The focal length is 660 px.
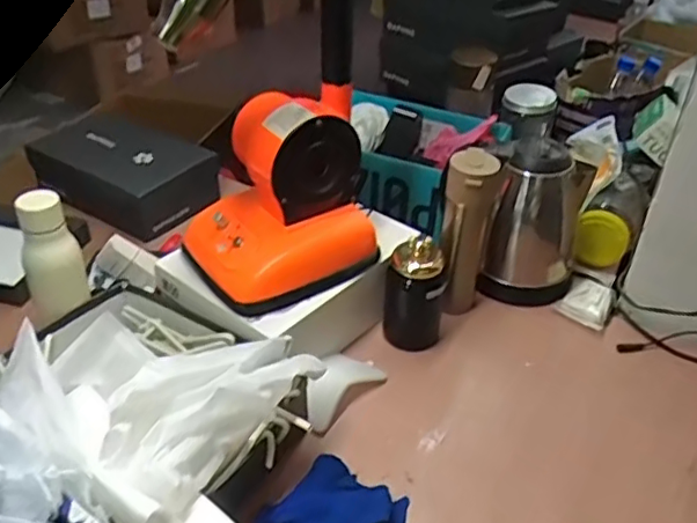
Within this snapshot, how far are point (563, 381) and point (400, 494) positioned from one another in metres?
0.27

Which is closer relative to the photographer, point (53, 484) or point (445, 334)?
point (53, 484)

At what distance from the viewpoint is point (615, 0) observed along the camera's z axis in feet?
5.86

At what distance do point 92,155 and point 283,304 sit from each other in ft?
1.78

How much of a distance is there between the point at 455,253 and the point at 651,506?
0.38m

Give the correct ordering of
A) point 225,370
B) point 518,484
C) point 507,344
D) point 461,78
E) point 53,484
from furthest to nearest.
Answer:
point 461,78 → point 507,344 → point 518,484 → point 225,370 → point 53,484

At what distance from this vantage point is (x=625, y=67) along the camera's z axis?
3.818ft

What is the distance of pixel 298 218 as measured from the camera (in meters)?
0.79

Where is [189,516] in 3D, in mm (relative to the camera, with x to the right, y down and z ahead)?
(-139, 223, 574)

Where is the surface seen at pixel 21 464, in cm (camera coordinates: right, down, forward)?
(-26.4, 16.4, 53.0)

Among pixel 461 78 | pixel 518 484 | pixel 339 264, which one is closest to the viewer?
pixel 518 484

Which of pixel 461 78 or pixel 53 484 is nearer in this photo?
pixel 53 484

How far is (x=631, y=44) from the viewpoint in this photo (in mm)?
1384

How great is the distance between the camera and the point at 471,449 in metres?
0.77

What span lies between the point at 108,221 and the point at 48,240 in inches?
14.22

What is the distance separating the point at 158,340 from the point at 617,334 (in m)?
0.62

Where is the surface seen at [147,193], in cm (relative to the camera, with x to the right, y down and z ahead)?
(-31.5, -10.6, 103.1)

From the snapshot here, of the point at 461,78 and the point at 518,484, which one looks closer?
the point at 518,484

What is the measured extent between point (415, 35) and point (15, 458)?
1053mm

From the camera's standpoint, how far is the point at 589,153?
3.597 ft

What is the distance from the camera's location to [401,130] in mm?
1156

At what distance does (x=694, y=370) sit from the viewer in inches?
34.08

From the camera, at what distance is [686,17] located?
1635 mm
